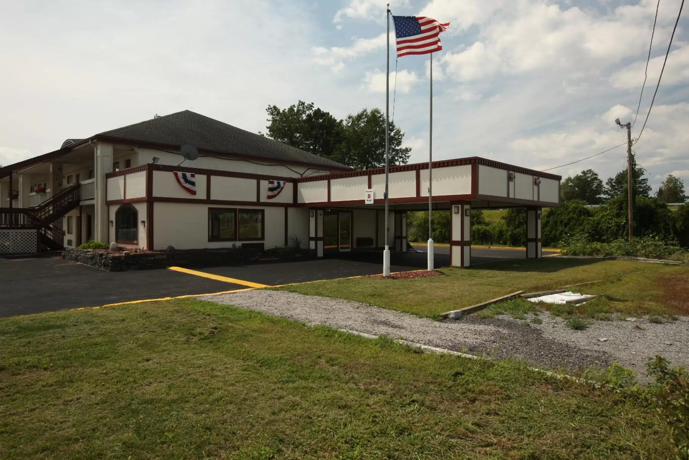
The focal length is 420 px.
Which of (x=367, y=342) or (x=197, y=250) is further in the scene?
(x=197, y=250)

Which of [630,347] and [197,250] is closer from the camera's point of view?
[630,347]

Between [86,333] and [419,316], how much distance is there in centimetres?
550

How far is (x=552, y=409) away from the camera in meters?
3.90

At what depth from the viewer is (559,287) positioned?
446 inches

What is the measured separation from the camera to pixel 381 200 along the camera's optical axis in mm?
19641

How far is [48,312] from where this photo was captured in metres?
8.26

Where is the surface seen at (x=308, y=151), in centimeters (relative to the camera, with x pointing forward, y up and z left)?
(5400, 1001, 453)

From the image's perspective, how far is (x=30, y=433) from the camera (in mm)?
3461

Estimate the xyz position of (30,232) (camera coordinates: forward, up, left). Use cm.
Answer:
(2217, -15, 1643)

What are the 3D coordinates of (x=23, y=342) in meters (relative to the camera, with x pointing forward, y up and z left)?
(5.86, -1.55, 4.44)

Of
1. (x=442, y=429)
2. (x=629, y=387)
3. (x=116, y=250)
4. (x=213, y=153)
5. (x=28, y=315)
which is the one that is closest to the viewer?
(x=442, y=429)

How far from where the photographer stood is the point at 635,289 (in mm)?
11031

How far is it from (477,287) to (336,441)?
8.79 meters

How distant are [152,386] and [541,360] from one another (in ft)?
15.1

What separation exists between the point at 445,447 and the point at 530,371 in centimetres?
202

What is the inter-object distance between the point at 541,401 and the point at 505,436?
0.84 metres

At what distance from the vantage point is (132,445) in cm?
330

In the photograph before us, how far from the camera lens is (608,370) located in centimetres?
474

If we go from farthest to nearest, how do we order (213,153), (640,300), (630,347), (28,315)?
(213,153), (640,300), (28,315), (630,347)

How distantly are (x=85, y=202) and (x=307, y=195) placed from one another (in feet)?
40.8

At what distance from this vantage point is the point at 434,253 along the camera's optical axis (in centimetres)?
2598
